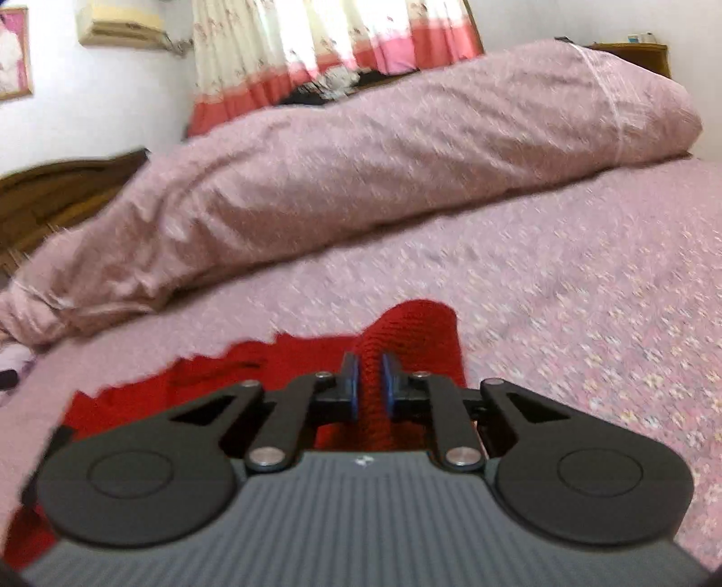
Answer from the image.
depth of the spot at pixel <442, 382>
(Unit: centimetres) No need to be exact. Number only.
9
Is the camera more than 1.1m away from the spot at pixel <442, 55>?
Yes
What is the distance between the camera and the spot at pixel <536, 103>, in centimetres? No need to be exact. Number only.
40
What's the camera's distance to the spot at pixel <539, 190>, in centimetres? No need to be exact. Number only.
41
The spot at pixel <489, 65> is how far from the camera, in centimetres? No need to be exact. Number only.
47
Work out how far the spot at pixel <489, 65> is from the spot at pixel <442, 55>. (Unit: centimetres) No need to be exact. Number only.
198
